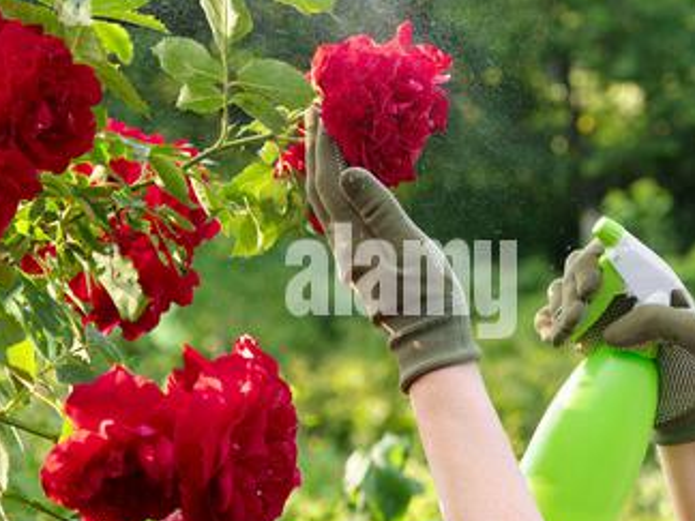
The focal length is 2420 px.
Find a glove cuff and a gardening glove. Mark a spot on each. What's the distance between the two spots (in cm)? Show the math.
Glove cuff: at (432, 346), depth ≈ 173.6 cm
Gardening glove: at (385, 266), depth ≈ 175.7 cm
Offset in the image plane ≈ 6.7 cm
Depth offset = 175.7 - 173.6 = 2.1 cm
Total distance = √(offset in the image plane² + depth offset²) = √(6.7² + 2.1²) = 7.0 cm
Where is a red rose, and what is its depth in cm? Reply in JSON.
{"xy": [230, 455], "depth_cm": 162.9}
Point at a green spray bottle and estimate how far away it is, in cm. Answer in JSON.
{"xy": [599, 414], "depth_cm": 198.0}
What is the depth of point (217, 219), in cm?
190.8
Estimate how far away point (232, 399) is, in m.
1.637
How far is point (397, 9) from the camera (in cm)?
193.3
